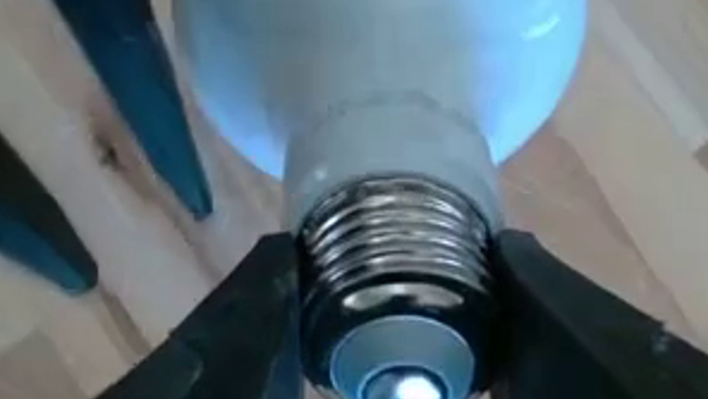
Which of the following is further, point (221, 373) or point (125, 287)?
point (125, 287)

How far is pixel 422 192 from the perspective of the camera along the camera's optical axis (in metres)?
0.099

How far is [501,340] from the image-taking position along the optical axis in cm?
9.5

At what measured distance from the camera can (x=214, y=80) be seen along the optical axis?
136 mm

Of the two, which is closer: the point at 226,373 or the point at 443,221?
the point at 226,373

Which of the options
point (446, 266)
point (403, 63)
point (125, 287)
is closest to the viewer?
point (446, 266)

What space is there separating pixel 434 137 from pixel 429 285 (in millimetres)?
25

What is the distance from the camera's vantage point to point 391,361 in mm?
90

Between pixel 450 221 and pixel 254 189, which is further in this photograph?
pixel 254 189

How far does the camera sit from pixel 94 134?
0.898ft

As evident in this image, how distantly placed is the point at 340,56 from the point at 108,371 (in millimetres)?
184

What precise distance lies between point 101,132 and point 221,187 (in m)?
0.048

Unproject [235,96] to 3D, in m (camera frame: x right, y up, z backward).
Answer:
(-0.021, 0.018, -0.134)

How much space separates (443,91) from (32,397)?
203mm

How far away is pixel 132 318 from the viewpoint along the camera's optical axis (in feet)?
0.878

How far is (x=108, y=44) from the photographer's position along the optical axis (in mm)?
139

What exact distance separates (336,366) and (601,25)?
0.240 meters

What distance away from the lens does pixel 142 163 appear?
10.77 inches

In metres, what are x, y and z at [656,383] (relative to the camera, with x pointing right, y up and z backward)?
(0.025, -0.015, -0.067)

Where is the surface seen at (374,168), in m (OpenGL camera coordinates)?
(0.003, 0.004, -0.102)

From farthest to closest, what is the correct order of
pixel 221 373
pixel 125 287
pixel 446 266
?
1. pixel 125 287
2. pixel 446 266
3. pixel 221 373

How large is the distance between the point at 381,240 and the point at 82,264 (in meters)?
0.093

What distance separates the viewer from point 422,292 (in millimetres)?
90
